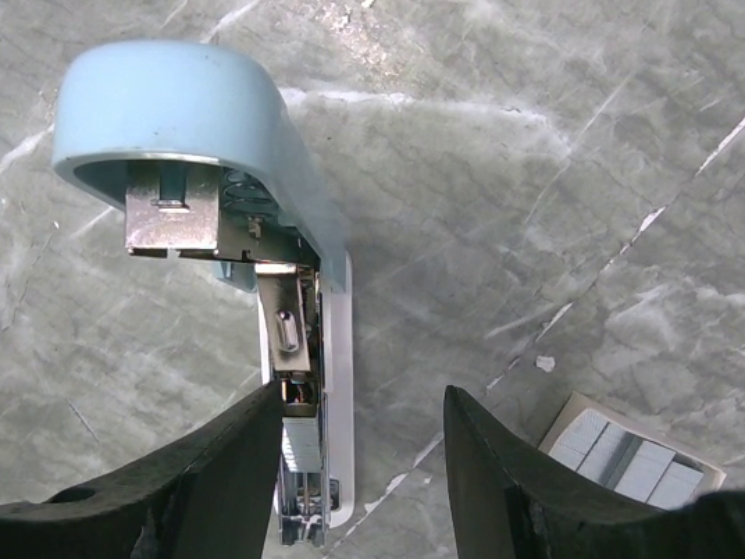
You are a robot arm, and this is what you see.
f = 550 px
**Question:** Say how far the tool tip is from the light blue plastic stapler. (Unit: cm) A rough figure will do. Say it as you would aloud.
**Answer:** ten centimetres

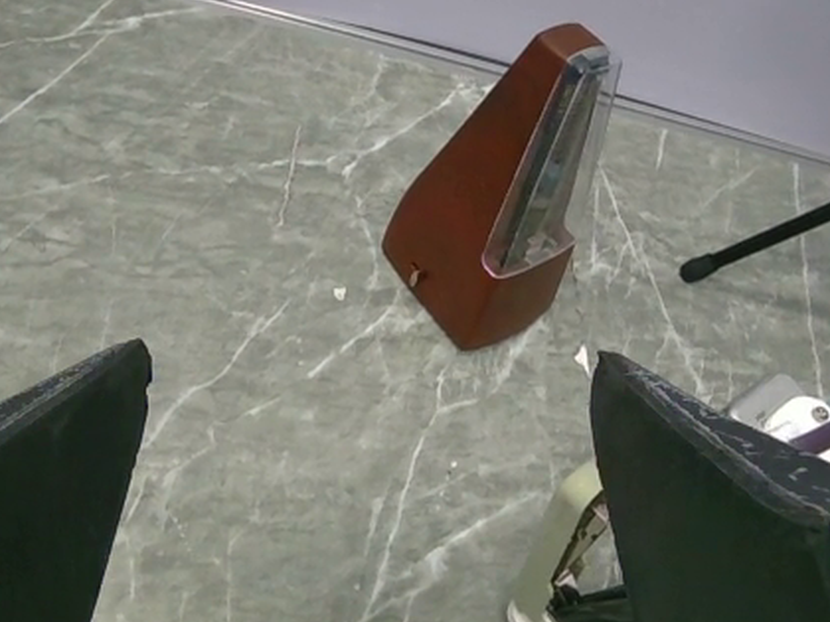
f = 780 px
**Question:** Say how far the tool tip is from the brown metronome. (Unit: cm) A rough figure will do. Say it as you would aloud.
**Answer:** thirty-three centimetres

